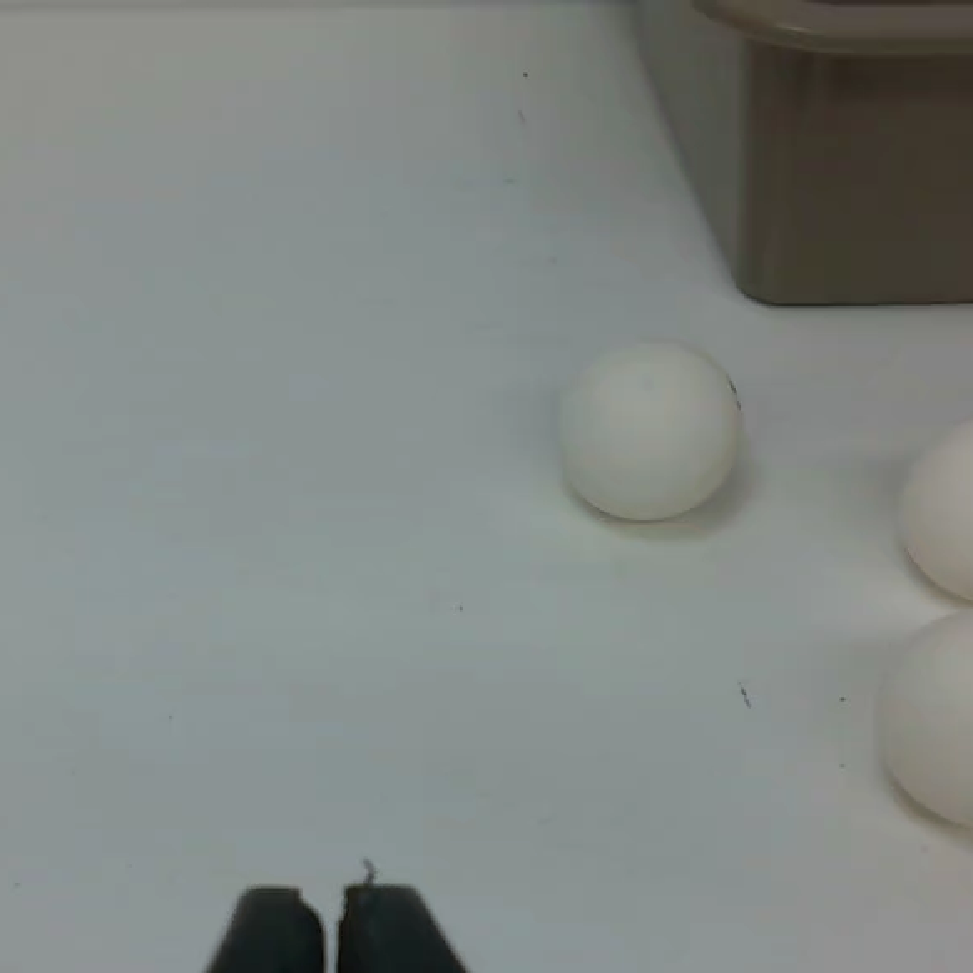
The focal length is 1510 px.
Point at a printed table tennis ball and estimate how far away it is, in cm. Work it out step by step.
Location: (649, 415)
Endpoints: (560, 442), (739, 420)
Apparent size = √((739 - 560)² + (442 - 420)²) = 180 px
Actual size ≈ 3.9 cm
Depth = focal length × actual size / apparent size = 1510 × 3.9 / 180 = 32.7 cm
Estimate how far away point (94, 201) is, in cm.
43.9
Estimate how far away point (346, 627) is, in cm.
31.8
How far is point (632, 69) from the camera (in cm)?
49.8
